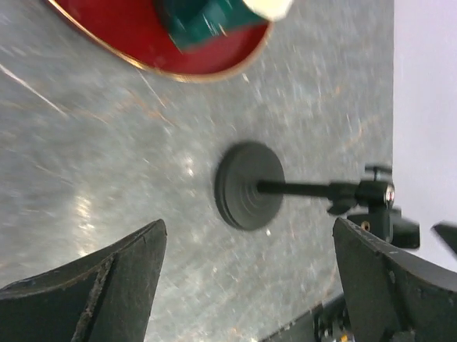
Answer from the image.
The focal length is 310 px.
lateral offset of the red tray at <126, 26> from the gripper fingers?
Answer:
10.8cm left
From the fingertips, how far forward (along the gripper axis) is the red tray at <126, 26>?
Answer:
About 19.5cm
